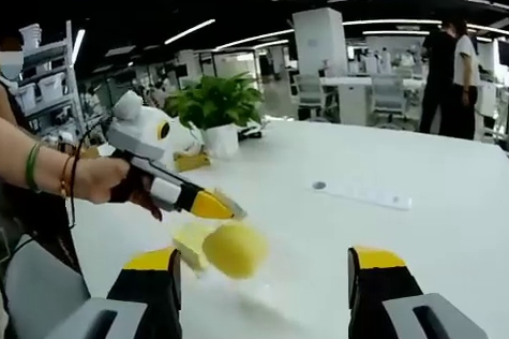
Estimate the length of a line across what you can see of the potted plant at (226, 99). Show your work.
True size: about 27.6 cm
Edges: (199, 128), (249, 77)
Apparent size = sqrt((249 - 199)^2 + (128 - 77)^2) = 71 px
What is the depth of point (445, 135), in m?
2.148
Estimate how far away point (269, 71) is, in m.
5.644
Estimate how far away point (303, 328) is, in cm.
24.3
